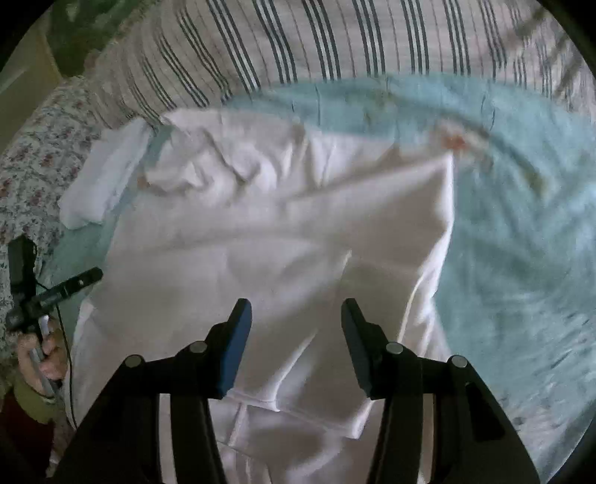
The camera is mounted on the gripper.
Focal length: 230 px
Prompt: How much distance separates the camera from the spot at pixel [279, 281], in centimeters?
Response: 18.2 cm

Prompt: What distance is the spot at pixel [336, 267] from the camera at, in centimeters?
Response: 17.5 cm

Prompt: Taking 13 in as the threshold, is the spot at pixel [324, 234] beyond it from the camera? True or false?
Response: False

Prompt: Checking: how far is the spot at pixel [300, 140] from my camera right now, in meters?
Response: 0.261 m

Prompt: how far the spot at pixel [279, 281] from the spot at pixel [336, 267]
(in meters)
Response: 0.047 m

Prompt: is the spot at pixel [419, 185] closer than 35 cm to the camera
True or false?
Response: True

